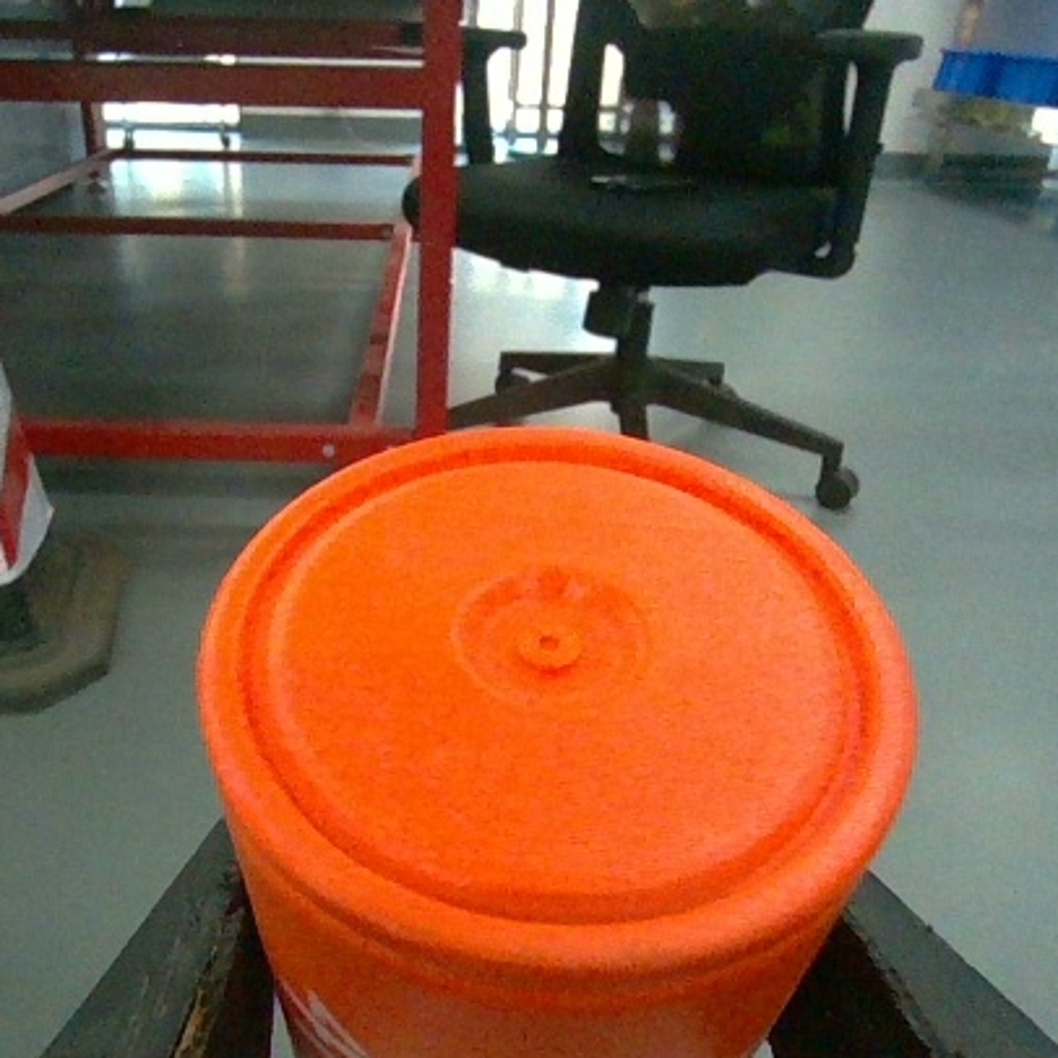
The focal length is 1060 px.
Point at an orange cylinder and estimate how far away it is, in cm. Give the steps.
Location: (561, 710)
Edges: (255, 907), (913, 721)
Apparent size = √((913 - 255)² + (907 - 721)²) = 684 px
Real size ≈ 4.3 cm
Distance = focal length × real size / apparent size = 1060 × 4.3 / 684 = 6.7 cm
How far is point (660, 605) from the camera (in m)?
0.07
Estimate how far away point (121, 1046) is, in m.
0.07
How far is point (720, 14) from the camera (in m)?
1.48
